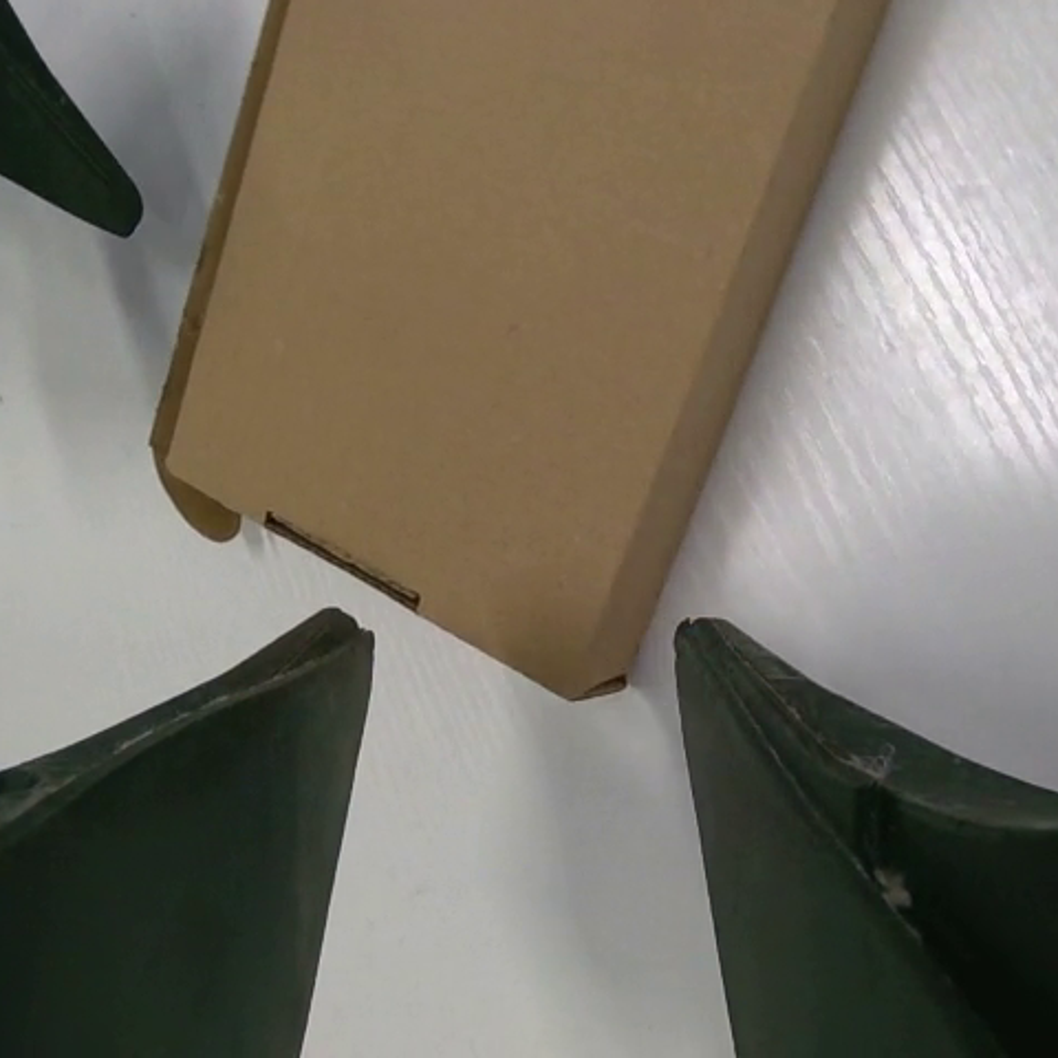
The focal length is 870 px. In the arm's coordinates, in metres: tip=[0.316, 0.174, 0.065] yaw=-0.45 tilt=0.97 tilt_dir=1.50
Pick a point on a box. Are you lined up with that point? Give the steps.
Box: pixel (503, 232)
Where the gripper would land, going straight down: (574, 619)
Gap right in the image ≈ -0.016 m
Gap up in the image ≈ 0.078 m
Image right, in the arm's axes = (cos(yaw), sin(yaw)) = (cos(-0.45), sin(-0.45)) = (0.900, -0.435)
Image up, in the arm's axes = (-sin(yaw), cos(yaw)) = (0.435, 0.900)
Move = gap right × image right + gap up × image up = -0.016 × (0.900, -0.435) + 0.078 × (0.435, 0.900) = (0.020, 0.077) m
Goal = tip + move = (0.316, 0.174) + (0.020, 0.077) = (0.336, 0.251) m
Length of the move = √(0.020² + 0.077²) = 0.080 m
Lined up (within 0.02 m)? 0.080 ≥ 0.02, so no
